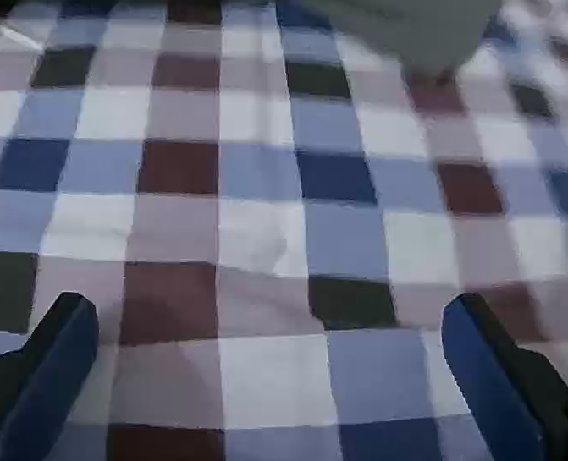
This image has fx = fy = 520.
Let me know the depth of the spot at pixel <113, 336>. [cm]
13.2cm
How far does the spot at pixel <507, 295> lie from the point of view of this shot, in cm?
15.5cm
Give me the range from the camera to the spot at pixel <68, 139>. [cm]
17.0cm
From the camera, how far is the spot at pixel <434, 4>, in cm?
23.3cm
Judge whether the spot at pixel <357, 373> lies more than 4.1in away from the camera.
Yep
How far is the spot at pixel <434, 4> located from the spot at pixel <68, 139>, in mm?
184mm
